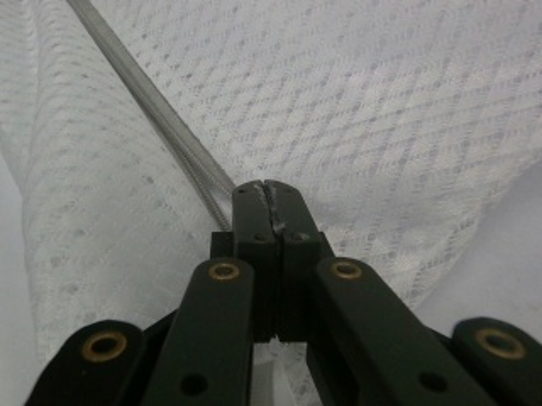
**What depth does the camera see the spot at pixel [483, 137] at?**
9.9 cm, roughly.

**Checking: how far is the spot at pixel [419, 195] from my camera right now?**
Approximately 9.5 cm.

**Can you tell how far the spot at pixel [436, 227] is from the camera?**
I'd say 9.2 cm.

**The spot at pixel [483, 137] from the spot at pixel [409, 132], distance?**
Around 1.8 cm, point to point.

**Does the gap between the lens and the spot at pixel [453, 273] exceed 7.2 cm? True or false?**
true

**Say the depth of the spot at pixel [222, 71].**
That's 13.4 cm.

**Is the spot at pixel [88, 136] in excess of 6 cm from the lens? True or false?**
true

